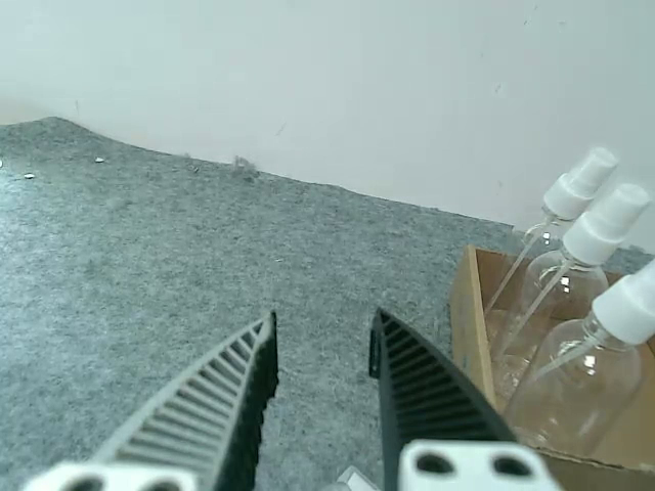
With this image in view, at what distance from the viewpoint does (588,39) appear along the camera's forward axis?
440mm

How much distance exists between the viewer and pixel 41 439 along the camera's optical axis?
293mm

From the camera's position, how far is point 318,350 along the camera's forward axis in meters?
0.38

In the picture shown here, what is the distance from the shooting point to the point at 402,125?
1.788 feet

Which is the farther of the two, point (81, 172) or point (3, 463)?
point (81, 172)

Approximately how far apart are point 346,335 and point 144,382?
16.2 cm

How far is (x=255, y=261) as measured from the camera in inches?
17.48

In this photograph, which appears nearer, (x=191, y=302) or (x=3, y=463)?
(x=3, y=463)

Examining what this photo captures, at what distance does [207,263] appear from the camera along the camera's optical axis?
432mm

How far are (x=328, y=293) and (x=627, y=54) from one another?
1.195ft

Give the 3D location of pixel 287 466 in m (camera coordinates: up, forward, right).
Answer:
(-0.144, 0.306, -0.026)

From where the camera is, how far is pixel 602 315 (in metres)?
0.23

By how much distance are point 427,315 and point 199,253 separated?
224 millimetres

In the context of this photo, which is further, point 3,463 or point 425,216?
point 425,216

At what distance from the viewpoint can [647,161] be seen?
19.47 inches

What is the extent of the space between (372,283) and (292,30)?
291 millimetres

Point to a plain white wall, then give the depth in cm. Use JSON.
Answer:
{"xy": [308, 83], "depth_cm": 54.0}

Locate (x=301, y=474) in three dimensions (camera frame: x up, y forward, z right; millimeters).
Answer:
(-147, 303, -16)
